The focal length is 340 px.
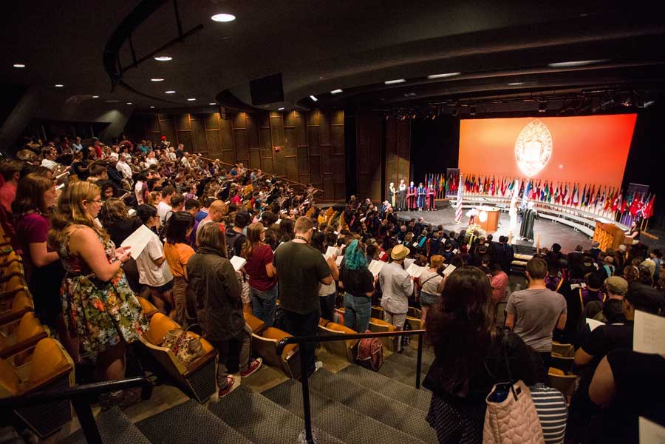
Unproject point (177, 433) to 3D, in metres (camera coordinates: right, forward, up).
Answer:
(-0.86, 1.90, -1.17)

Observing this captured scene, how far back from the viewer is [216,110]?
50.2ft

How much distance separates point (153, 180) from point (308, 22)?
13.4ft

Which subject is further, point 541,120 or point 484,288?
point 541,120

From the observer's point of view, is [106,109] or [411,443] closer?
[411,443]

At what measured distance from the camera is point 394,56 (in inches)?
238

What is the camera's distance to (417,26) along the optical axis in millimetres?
4578

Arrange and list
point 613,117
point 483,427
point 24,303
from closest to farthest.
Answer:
point 483,427 < point 24,303 < point 613,117

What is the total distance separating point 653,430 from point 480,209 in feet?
41.5

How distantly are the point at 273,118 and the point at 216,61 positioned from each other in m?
9.93

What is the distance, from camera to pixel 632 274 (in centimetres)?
403

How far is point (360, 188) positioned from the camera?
15883 millimetres

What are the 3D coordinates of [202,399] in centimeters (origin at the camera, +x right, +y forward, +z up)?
(-87, 227, -117)

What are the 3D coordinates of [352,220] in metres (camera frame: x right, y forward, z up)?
(0.56, 9.84, 0.03)

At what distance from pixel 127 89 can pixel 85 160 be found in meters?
2.11

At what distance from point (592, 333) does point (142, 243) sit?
9.57 ft

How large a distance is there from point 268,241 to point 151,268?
1215mm

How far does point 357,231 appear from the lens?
9.25 m

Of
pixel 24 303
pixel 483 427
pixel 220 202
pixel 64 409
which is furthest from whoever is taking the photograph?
pixel 220 202

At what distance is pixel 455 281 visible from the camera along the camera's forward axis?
142 centimetres

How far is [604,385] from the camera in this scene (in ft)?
4.29

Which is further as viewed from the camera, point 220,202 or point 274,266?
point 220,202

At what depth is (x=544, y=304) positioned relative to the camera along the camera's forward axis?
2.60m
